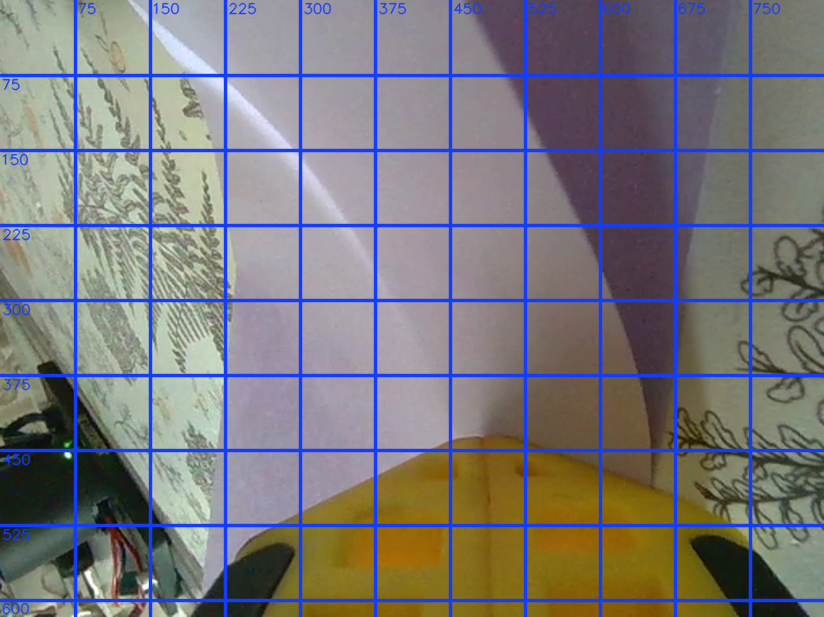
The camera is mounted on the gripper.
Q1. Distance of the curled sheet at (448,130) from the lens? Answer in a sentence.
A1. The camera is separated from the curled sheet at (448,130) by 0.077 meters.

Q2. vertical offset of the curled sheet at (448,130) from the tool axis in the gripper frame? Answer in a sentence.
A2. In the gripper's frame, the curled sheet at (448,130) sits relative to its pointing line, up or down, at 0.050 meters up.

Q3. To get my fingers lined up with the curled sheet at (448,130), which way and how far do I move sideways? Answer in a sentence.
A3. The side offset from the fingertips to the curled sheet at (448,130) works out to 0.006 meters to the left.

